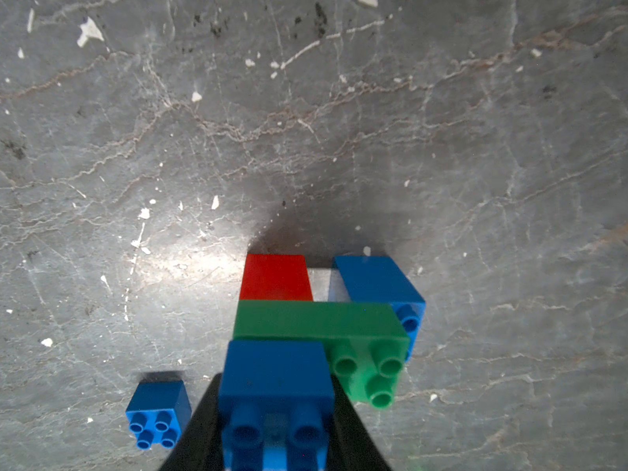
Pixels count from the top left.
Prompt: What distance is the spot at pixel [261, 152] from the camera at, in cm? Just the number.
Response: 12.3

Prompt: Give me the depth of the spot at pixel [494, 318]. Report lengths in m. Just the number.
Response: 0.182

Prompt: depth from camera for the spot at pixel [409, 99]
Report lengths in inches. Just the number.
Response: 4.9

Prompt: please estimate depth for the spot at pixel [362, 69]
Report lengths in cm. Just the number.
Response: 11.7

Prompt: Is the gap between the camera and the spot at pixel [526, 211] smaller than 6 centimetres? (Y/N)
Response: N

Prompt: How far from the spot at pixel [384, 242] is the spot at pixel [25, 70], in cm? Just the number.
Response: 18.2

